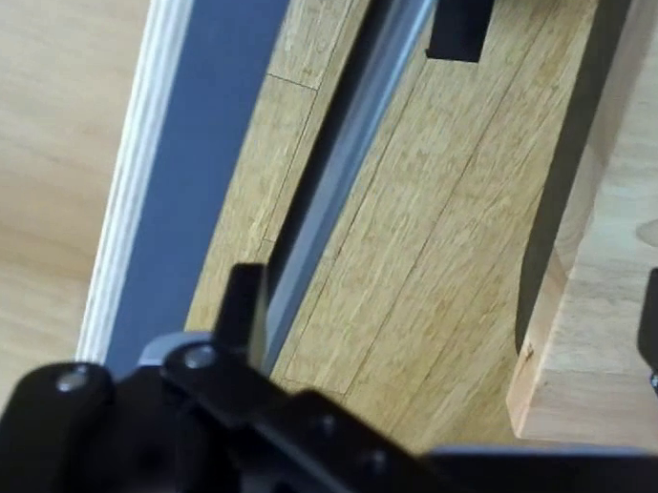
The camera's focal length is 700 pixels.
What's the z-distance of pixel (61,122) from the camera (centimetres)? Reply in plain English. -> Along the camera's viewing axis, pixel (61,122) is 29.9 centimetres out.
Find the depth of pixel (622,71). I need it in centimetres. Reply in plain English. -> Pixel (622,71) is at a depth of 31.5 centimetres.
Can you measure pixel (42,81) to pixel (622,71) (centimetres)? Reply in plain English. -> The Euclidean distance from pixel (42,81) to pixel (622,71) measures 25.4 centimetres.
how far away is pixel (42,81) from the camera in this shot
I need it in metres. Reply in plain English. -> The distance between the lens and pixel (42,81) is 0.289 metres.
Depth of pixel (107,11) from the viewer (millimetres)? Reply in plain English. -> From the viewpoint of this photo, pixel (107,11) is 273 millimetres away.
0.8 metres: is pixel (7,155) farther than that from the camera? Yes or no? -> no
